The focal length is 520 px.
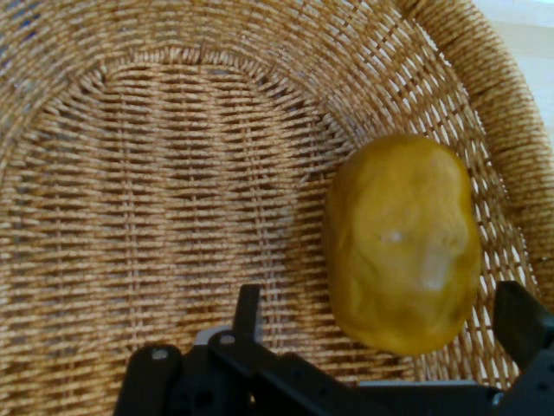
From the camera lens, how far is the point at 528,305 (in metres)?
0.15

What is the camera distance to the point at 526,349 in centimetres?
14.9

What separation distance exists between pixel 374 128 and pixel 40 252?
167 mm

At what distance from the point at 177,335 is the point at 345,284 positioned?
75 mm

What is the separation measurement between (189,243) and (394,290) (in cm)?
9.4

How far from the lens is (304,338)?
232 millimetres

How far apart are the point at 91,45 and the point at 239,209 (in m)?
0.10

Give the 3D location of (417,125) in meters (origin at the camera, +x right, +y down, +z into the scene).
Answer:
(0.068, -0.040, 0.255)

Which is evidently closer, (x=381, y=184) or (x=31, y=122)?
(x=381, y=184)

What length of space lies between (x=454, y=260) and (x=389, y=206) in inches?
1.21

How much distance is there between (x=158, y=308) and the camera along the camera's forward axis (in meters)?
0.22

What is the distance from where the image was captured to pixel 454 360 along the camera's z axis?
23.4cm

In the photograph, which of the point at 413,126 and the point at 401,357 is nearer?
the point at 401,357

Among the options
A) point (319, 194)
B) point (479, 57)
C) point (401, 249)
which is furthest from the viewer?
point (319, 194)

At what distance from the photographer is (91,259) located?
0.22m

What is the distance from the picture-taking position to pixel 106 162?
238mm

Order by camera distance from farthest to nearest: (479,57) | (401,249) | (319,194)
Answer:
(319,194) > (479,57) > (401,249)

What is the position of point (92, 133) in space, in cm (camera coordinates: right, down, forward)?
(-8.5, -3.4, 24.2)

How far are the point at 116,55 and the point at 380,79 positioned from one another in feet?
0.43

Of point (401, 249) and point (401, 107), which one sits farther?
point (401, 107)

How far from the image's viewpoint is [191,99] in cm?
25.8

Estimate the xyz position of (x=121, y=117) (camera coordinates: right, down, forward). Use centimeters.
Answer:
(-7.3, -4.2, 24.7)

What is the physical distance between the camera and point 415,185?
0.673 feet
